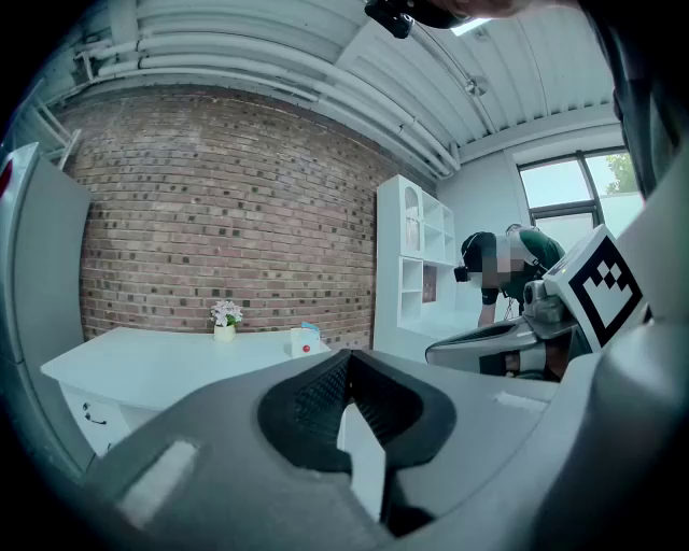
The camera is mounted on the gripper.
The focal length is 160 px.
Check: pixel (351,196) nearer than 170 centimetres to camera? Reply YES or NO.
YES.
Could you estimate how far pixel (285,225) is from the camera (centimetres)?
97.7
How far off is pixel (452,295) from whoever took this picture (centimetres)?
162.1
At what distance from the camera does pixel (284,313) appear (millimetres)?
967
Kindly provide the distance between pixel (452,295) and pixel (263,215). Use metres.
1.939
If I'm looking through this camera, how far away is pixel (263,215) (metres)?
0.899
